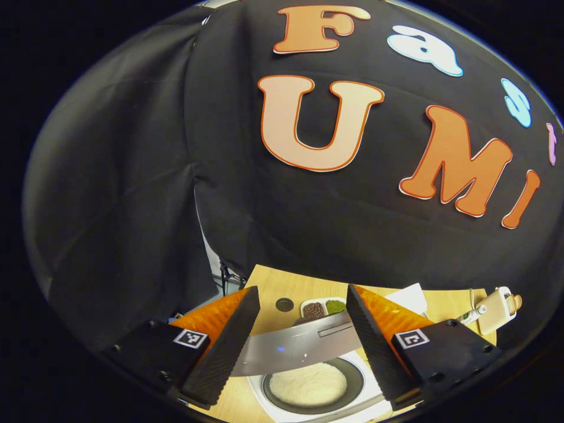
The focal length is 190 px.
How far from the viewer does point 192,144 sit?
1.902 feet

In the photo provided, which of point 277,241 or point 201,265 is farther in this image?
point 201,265

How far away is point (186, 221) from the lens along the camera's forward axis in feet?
2.29

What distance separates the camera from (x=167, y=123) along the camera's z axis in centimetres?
46.6

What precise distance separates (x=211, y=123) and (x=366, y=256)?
745 millimetres

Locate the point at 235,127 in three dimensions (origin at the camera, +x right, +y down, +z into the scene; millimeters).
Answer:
(-153, -300, 531)

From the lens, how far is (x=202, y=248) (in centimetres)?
84.0

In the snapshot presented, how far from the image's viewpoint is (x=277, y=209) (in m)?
0.64

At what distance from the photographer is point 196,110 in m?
0.50

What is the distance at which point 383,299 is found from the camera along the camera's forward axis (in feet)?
0.36

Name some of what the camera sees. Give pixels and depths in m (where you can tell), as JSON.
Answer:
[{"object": "blurred lid", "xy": [302, 348], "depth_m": 0.122}, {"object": "toaster", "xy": [493, 308]}]

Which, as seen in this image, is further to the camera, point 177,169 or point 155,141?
point 177,169

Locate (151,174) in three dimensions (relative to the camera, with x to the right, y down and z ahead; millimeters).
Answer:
(-421, -130, 485)

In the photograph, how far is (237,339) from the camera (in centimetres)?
9.0

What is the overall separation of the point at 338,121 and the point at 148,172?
57.3cm

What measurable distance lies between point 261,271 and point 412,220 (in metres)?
0.53

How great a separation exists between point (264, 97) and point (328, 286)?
0.70 m

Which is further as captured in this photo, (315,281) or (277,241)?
(277,241)
